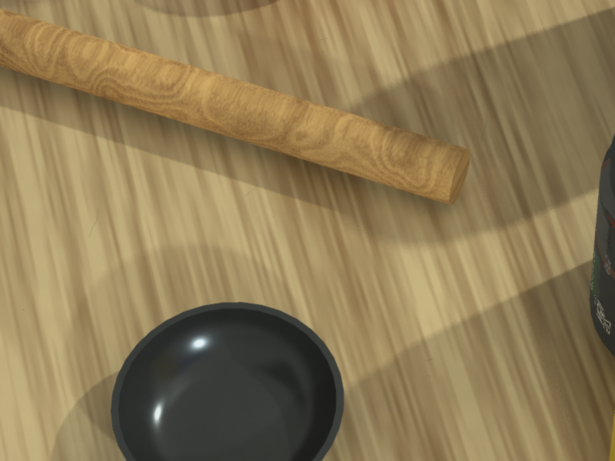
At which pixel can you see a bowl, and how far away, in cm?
(228, 389), 87.5 cm

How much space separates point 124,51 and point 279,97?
2.89 inches

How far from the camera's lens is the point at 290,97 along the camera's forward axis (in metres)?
0.930

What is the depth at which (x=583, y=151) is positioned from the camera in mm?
933

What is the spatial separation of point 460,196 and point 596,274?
0.304ft

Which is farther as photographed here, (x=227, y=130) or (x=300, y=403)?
(x=227, y=130)

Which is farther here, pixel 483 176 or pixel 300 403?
pixel 483 176

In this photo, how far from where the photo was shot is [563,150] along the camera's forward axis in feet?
3.066

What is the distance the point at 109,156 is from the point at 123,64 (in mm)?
41

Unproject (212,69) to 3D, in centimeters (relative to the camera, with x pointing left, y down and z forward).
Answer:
(4.2, -7.2, 97.1)

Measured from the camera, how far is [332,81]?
963 millimetres

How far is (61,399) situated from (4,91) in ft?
0.534

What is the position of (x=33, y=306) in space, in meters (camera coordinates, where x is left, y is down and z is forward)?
(0.115, 0.032, 0.907)

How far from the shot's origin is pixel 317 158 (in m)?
0.923

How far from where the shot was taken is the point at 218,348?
0.880 meters

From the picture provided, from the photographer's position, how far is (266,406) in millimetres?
869

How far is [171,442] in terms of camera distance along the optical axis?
863 mm
